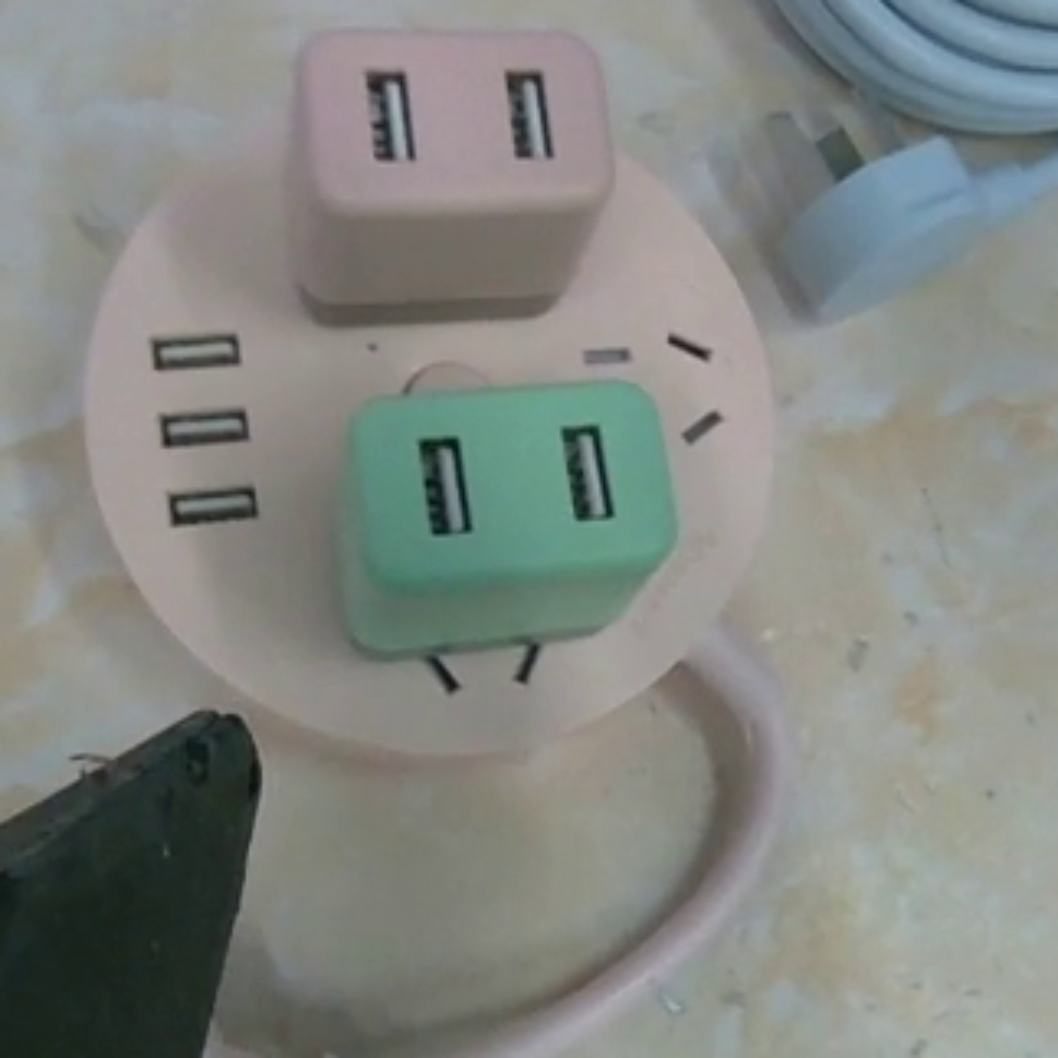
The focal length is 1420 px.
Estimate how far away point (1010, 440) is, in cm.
28.0
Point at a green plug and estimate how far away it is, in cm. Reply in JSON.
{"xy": [512, 515], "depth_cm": 17.4}
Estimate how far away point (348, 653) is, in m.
0.21
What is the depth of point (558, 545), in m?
0.17
